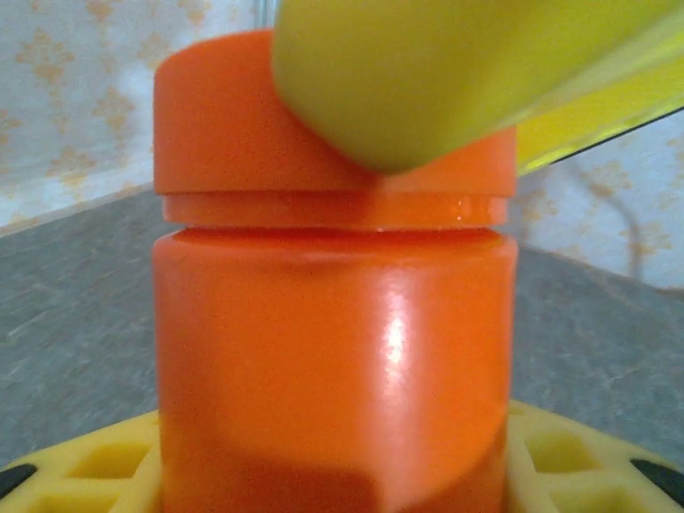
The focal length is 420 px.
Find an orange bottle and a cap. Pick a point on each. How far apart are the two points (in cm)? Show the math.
Orange bottle: pixel (333, 299), depth ≈ 4.8 cm
Cap: pixel (238, 162), depth ≈ 5.0 cm
Difference across the image ≈ 2.0 cm
Depth difference = 5.0 - 4.8 = 0.2 cm
Total distance = √(difference across the image² + depth difference²) = √(2.0² + 0.2²) = 2.0 cm
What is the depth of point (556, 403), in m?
0.331
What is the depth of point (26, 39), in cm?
42.9
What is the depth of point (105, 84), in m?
0.514
